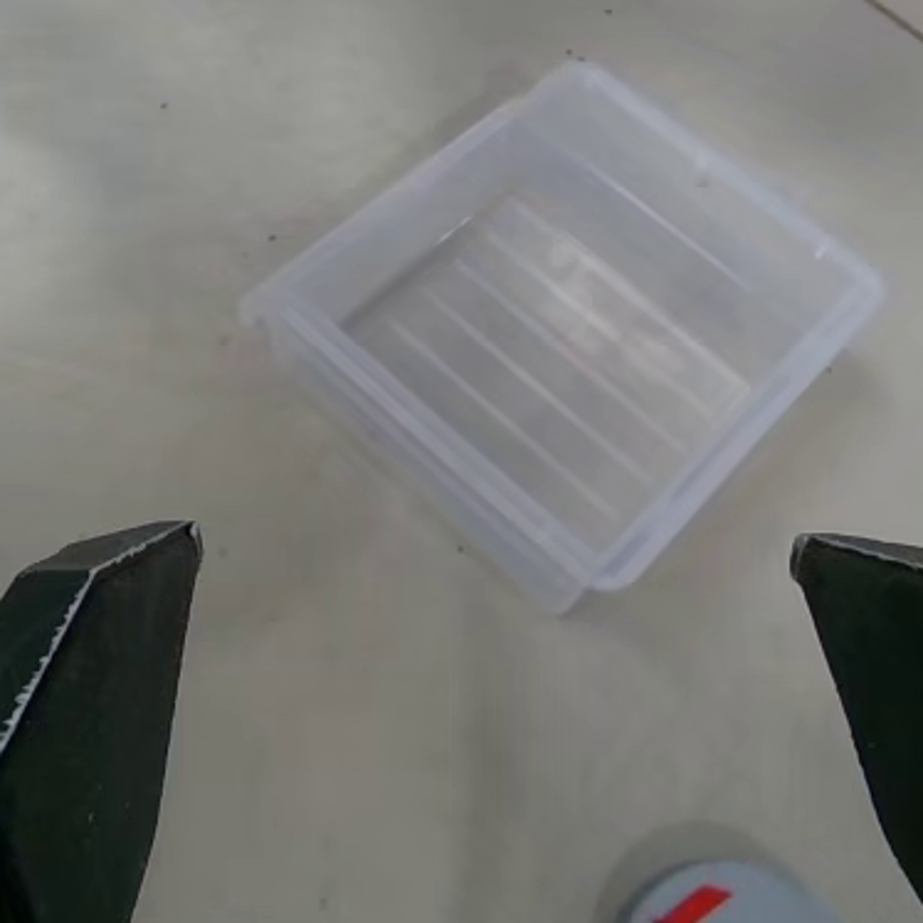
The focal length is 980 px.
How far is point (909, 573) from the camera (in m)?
0.08
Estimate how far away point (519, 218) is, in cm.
25.9
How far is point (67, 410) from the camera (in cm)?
22.3
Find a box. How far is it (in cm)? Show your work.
Location: (573, 326)
Edges: (411, 171), (736, 467)
Size in pixels = √((736 − 411)² + (467 − 171)²) = 440 px
Actual size ≈ 11.1 cm
Depth = focal length × actual size / size in pixels = 980 × 11.1 / 440 = 24.7 cm
